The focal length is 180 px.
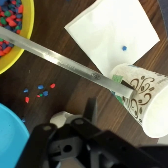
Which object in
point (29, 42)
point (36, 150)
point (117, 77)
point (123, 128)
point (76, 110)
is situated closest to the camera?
point (36, 150)

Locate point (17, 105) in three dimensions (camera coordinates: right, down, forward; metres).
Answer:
(-0.102, 0.034, 0.301)

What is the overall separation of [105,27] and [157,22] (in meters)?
0.100

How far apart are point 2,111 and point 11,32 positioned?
5.41 inches

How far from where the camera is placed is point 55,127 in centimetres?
11.3

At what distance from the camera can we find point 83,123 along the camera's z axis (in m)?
0.114

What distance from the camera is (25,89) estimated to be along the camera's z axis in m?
0.294

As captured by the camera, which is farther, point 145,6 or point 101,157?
point 145,6

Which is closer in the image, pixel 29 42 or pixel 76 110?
pixel 29 42

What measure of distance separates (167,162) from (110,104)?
10.28 inches

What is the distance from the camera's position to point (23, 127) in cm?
24.3

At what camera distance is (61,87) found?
12.08 inches

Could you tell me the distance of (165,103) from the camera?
0.210 metres

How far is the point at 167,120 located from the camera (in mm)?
221

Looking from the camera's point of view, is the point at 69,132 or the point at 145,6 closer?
the point at 69,132

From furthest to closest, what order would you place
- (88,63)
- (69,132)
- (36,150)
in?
1. (88,63)
2. (69,132)
3. (36,150)

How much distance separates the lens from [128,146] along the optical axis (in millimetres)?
83

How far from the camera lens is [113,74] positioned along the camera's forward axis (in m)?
0.295

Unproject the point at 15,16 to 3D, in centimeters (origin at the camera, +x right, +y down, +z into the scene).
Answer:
(-7.9, -7.9, 22.5)

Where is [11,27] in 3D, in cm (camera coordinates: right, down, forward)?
(-8.4, -6.6, 22.8)

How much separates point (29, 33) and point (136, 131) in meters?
0.288

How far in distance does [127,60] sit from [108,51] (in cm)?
4.2

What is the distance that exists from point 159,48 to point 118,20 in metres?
0.100
